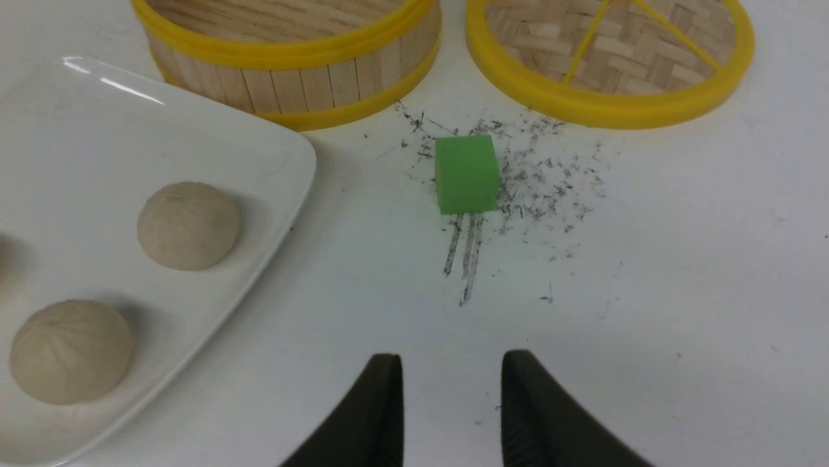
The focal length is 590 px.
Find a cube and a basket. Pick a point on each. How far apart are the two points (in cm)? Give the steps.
Cube: at (467, 177), depth ≈ 34.1 cm
Basket: at (309, 62), depth ≈ 36.6 cm
Difference in the image plane ≈ 12.2 cm
Depth difference = 36.6 - 34.1 = 2.5 cm
Straight-line distance = √(difference in the image plane² + depth difference²) = √(12.2² + 2.5²) = 12.5 cm
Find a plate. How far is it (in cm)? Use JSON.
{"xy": [111, 135], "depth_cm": 39.7}
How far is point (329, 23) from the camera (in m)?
0.437
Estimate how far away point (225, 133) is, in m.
0.392
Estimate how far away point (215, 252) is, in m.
0.322
